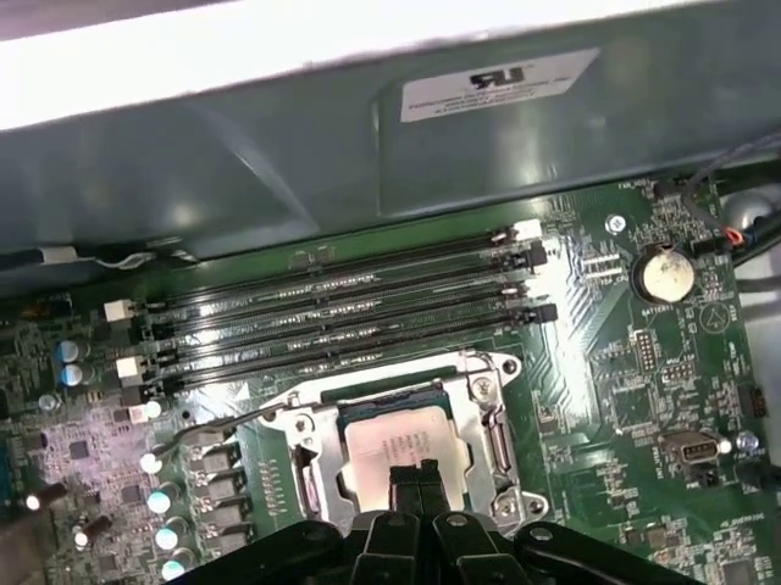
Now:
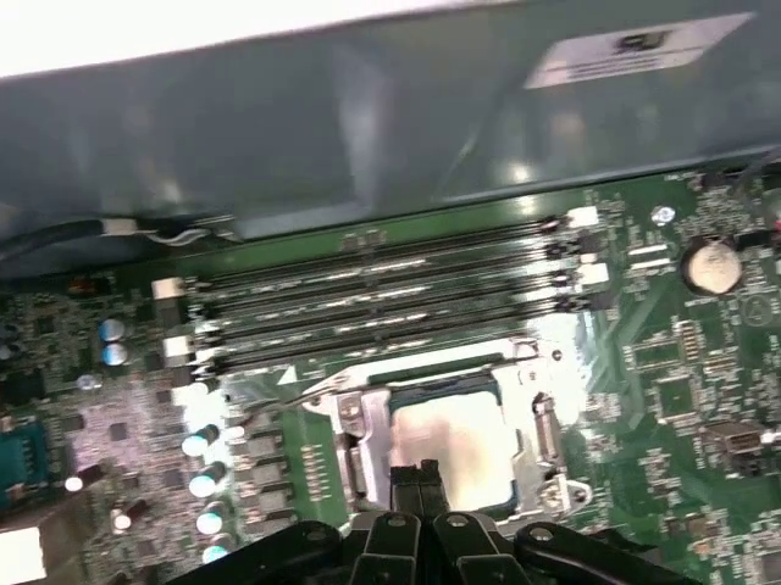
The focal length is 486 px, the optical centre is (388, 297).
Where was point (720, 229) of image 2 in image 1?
[675, 237]
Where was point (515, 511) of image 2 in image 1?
hidden
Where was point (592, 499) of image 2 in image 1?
[549, 510]
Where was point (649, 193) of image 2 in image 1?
[602, 202]
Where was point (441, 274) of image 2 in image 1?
[390, 289]
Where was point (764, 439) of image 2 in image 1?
[721, 448]
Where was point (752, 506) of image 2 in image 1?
[713, 515]
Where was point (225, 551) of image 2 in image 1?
[181, 565]
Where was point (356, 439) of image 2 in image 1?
[310, 454]
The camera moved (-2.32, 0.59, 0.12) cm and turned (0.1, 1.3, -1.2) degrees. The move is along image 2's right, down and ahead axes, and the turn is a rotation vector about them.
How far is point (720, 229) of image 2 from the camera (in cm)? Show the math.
Match in image 1: (675, 237)
Lens distortion: small
Without the rotation = (675, 237) rotated by (-0.1, -1.3, 1.2) degrees = (661, 244)
Shift in x = 661 - 720 = -59 px
Pixels from centre = 661 - 388 = 273 px
Depth = (focal length × move right - pixels from centre × move ahead) / shift = (486 × (-2.32) - 273 × 0.12) / (-59) = (-1127.52 - 32.76) / (-59) = -1160.28 / (-59) = 19.7 cm
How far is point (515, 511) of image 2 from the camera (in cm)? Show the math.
Match in image 1: hidden, so can't triangulate
Depth by eye ≈ 18.1 cm
